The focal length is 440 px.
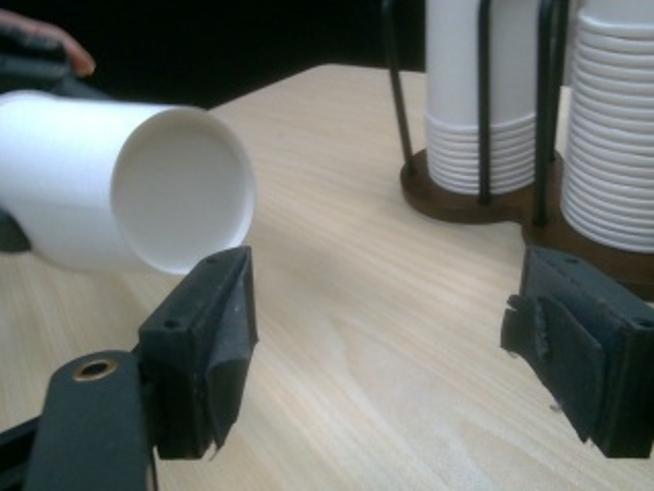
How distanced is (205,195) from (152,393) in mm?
95

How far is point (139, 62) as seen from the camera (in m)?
0.782

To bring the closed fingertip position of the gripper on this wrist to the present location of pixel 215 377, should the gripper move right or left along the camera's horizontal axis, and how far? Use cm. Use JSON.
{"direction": "left", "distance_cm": 3.2}

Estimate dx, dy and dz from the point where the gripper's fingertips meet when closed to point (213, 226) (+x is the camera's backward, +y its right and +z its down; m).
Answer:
(-0.041, -0.052, -0.015)

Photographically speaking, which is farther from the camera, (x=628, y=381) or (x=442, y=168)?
(x=442, y=168)

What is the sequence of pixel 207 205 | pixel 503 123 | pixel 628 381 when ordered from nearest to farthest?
1. pixel 628 381
2. pixel 207 205
3. pixel 503 123

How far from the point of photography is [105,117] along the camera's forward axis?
141mm

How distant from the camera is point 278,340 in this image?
227 millimetres

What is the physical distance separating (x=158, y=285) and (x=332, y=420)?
160 millimetres

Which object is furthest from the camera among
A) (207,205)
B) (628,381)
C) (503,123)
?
(503,123)

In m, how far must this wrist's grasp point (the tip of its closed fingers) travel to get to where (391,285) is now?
0.130

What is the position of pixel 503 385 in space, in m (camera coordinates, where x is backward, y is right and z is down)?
(-0.176, 0.071, 0.057)

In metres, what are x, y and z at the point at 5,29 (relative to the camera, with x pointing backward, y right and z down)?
(-0.212, -0.150, -0.100)

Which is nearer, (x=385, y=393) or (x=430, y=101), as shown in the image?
(x=385, y=393)

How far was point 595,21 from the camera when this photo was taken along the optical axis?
6.82 inches

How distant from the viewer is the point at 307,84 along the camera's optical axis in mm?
595

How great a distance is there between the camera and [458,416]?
17.0 centimetres

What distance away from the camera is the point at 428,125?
27.4cm

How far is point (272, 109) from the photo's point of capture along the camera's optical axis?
21.12 inches

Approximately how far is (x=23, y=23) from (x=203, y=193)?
0.156 meters

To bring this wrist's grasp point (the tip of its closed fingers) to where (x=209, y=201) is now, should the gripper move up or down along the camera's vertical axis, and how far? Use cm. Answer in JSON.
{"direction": "up", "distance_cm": 2.4}

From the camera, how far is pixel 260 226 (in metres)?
0.322

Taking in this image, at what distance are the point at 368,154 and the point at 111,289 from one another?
223mm

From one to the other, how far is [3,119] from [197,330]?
0.488 feet

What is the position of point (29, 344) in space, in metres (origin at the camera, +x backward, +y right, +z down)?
(-0.271, -0.177, 0.059)

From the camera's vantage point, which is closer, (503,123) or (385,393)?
(385,393)

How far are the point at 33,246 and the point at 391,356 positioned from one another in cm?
15.3
